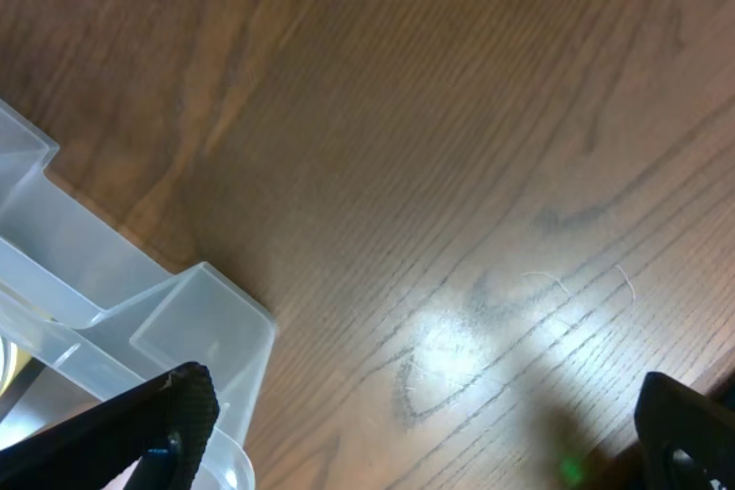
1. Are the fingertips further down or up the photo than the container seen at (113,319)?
Down.
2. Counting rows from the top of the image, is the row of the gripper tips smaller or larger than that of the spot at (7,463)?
Smaller.
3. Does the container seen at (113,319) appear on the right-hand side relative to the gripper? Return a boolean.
False
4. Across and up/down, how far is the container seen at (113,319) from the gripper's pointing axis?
Left 7.8 in, then down 3.6 in.
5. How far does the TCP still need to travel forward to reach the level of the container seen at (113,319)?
6.4 in.
